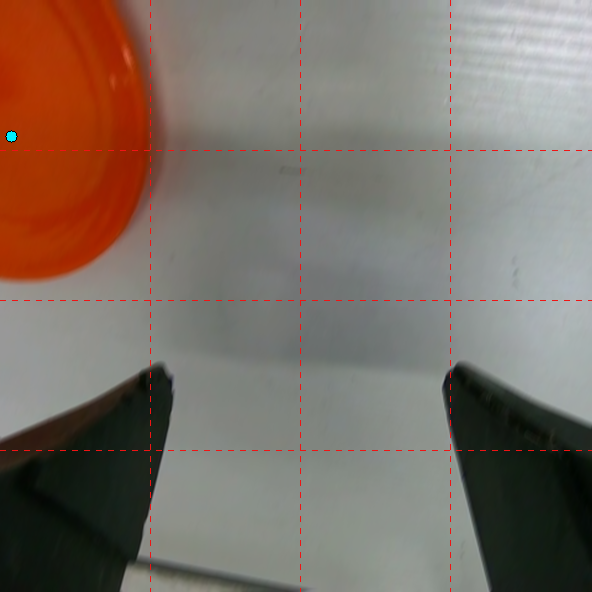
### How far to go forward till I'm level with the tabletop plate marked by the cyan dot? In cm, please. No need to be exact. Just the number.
9

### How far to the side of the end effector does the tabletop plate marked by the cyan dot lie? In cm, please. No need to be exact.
left by 12

